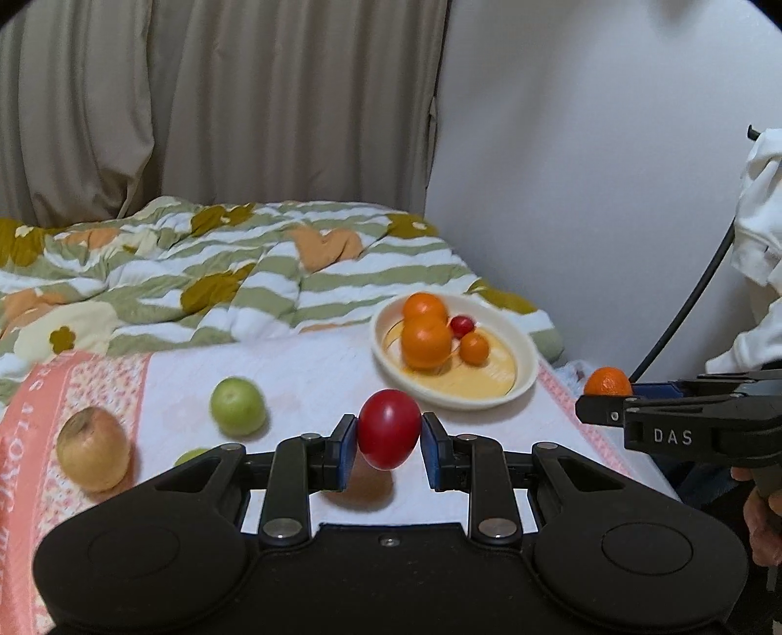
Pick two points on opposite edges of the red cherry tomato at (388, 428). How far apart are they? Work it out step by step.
Physical span: about 3.3 cm
Edge pixels: (383, 470), (393, 390)
Span in pixels = sqrt((393 - 383)^2 + (470 - 390)^2) = 81 px
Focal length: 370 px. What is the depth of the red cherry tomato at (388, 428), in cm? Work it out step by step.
Distance from the camera = focal length * physical span / span in pixels = 370 * 3.3 / 81 = 15.1 cm
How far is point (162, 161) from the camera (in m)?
1.05
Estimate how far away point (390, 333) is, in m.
0.44
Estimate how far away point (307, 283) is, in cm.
86.9
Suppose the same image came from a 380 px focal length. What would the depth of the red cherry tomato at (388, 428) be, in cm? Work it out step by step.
Distance from the camera = focal length * physical span / span in pixels = 380 * 3.3 / 81 = 15.5 cm
